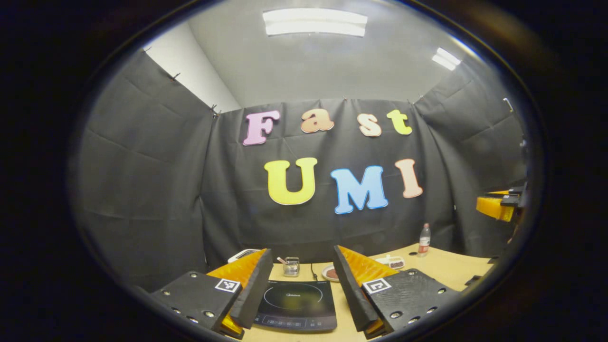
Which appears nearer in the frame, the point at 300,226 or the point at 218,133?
the point at 300,226

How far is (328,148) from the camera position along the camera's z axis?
39.85 inches

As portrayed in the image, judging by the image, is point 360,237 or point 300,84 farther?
point 300,84

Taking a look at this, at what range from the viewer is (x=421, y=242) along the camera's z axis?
0.55 m

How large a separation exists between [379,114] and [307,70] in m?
1.46

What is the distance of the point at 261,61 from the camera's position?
1513 mm

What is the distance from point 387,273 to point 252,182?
38.16 inches

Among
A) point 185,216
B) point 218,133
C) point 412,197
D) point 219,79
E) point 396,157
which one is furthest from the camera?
point 219,79

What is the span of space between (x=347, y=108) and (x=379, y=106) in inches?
12.93

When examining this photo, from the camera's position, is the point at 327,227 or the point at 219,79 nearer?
the point at 327,227

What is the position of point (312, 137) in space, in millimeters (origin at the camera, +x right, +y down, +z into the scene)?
(56, -294, 1047)

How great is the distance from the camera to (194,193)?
0.86 metres

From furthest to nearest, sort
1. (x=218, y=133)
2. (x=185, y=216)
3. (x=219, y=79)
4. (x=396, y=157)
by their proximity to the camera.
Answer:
1. (x=219, y=79)
2. (x=218, y=133)
3. (x=396, y=157)
4. (x=185, y=216)

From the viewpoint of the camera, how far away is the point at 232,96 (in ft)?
6.66

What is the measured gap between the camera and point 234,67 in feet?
4.96

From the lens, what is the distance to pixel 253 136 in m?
1.08

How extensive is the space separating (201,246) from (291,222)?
26.44 inches

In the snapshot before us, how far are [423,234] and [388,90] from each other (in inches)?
101.68

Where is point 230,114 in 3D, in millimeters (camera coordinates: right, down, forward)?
(-677, -614, 1171)

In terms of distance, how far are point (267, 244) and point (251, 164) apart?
2.036 ft

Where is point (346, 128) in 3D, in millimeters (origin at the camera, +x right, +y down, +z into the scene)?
(313, -381, 1057)

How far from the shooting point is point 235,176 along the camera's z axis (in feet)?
3.19

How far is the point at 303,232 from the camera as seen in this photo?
0.86 meters
